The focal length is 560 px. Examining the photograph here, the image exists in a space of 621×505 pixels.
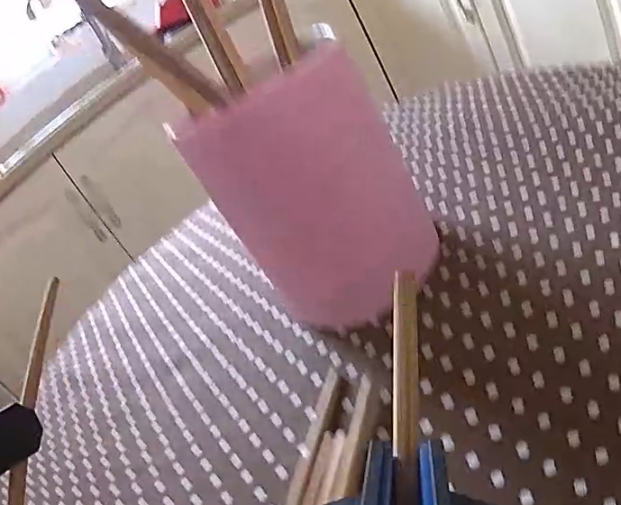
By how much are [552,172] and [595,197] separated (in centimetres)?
3.5

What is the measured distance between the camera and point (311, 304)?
0.806 feet

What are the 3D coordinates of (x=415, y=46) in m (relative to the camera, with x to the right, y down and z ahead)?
(0.260, -0.550, 1.386)

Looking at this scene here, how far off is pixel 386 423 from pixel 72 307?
1.161 m

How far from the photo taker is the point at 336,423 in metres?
0.205

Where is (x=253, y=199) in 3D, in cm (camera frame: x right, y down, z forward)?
(-2.2, -2.0, 21.5)

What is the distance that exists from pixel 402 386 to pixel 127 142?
3.893ft

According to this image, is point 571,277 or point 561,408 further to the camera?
point 571,277

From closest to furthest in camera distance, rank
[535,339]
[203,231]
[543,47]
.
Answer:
[535,339]
[203,231]
[543,47]

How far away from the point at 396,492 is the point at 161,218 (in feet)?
4.052

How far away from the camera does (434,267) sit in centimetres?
24.8

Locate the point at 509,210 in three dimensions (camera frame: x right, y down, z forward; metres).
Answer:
(0.093, -0.021, 0.250)

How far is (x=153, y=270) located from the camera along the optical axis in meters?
0.410

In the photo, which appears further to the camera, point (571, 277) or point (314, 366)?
point (314, 366)

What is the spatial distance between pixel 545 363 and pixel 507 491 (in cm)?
4.9

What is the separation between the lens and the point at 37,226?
111.9cm

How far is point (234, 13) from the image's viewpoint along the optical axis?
4.174 feet

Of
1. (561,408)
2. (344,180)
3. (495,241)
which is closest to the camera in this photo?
(561,408)

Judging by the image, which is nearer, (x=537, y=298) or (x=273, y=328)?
(x=537, y=298)

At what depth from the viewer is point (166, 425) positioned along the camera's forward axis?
0.849ft

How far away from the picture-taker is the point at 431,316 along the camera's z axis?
0.733 feet

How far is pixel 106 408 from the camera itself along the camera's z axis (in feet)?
0.981

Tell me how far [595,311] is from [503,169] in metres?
0.117
